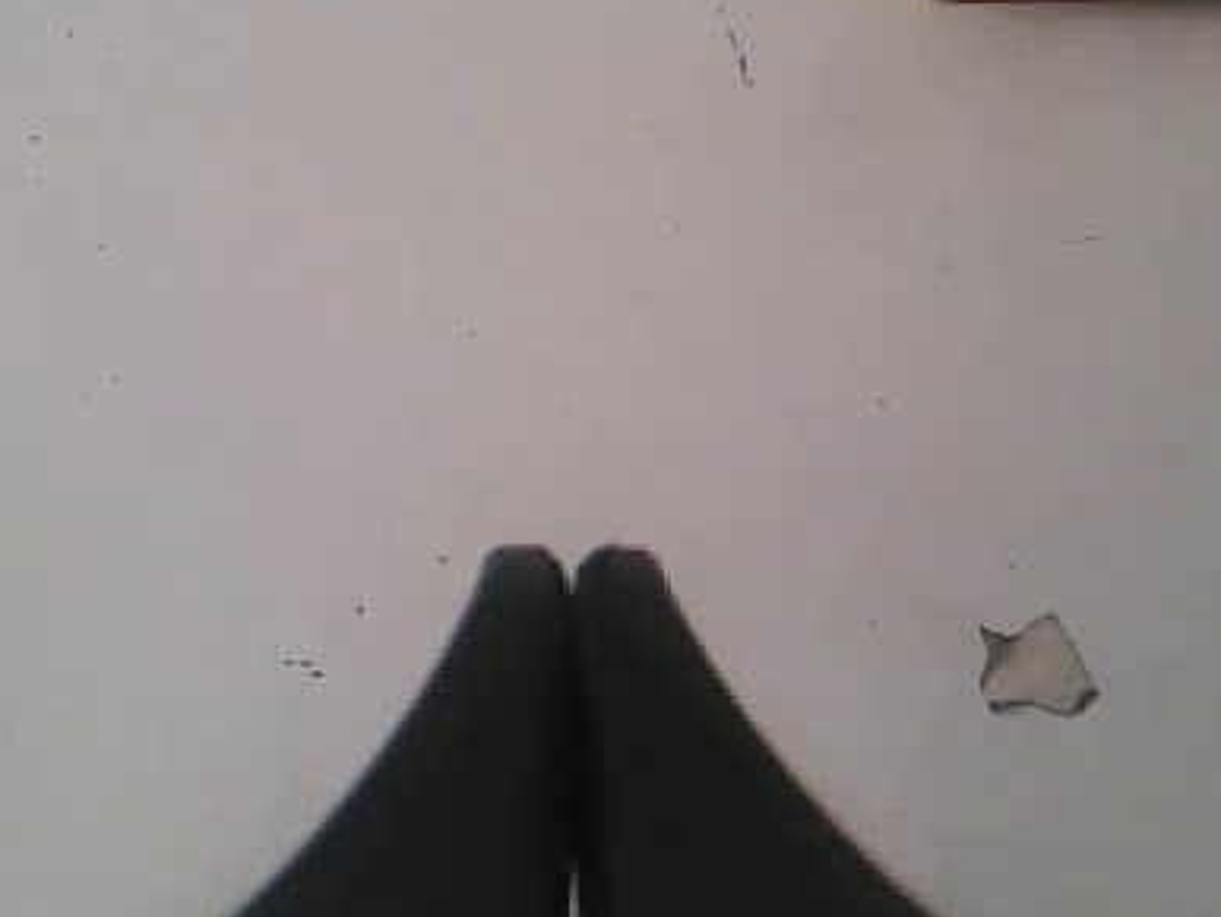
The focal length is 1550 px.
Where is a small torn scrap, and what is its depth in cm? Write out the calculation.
Pixel: (1035, 665)
Edges: (985, 665), (1086, 665)
Apparent size = 1086 - 985 = 101 px
True size ≈ 1.9 cm
Distance = focal length × true size / apparent size = 1550 × 1.9 / 101 = 29.2 cm
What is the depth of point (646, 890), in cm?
7.3
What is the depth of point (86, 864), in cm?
28.4
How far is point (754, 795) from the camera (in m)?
0.082
